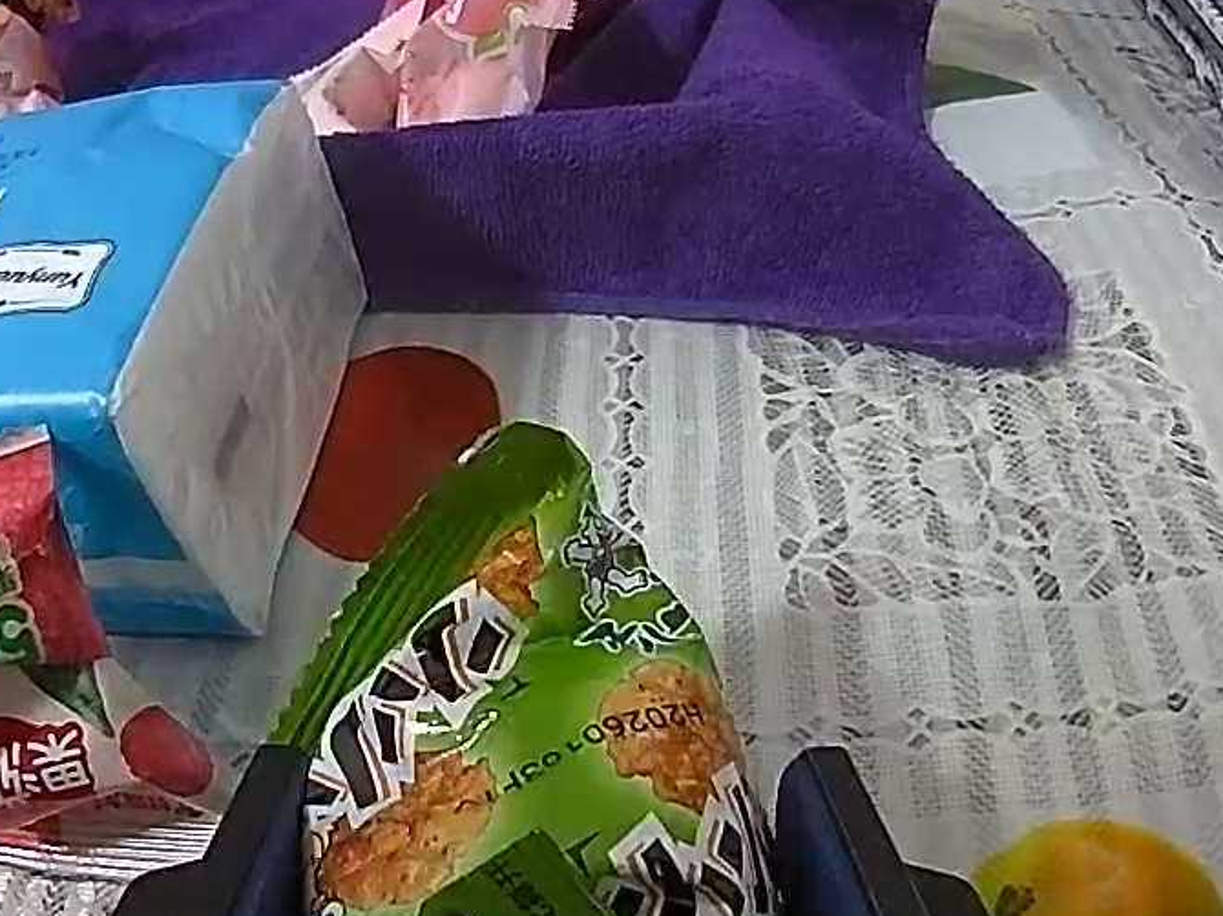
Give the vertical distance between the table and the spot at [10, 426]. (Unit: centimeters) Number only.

5.0

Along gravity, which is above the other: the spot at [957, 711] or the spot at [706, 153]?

spot at [706, 153]

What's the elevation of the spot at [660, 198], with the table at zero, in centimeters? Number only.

2.2

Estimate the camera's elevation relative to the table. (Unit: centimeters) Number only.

12.9

